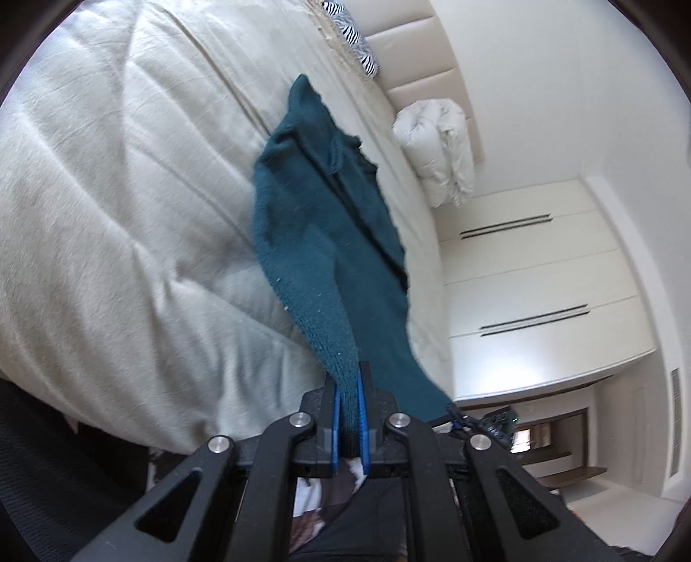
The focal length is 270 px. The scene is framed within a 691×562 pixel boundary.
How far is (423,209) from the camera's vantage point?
134.6cm

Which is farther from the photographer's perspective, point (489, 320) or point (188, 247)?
point (489, 320)

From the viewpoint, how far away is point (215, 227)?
16.1cm

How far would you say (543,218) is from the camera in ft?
6.616

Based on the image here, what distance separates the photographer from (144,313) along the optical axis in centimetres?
10.4

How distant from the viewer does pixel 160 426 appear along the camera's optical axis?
0.315 feet

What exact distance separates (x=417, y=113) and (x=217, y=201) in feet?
6.120

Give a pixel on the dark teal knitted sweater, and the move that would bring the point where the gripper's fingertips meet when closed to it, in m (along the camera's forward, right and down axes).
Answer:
(320, 225), offset (0.170, -0.029, -0.119)

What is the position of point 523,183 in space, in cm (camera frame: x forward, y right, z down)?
(223.0, 196.5, -127.1)

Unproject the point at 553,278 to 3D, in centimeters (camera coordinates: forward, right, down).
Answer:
(174.7, 178.6, -16.7)

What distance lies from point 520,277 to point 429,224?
1.184 m

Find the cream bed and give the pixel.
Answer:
[109, 195]

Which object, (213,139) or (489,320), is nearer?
(213,139)

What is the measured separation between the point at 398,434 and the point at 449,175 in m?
1.753

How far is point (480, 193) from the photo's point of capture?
2486 millimetres

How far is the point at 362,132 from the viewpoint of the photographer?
631 millimetres

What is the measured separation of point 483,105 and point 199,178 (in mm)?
2417

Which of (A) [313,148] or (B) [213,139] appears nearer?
(B) [213,139]

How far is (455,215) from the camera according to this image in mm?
2590
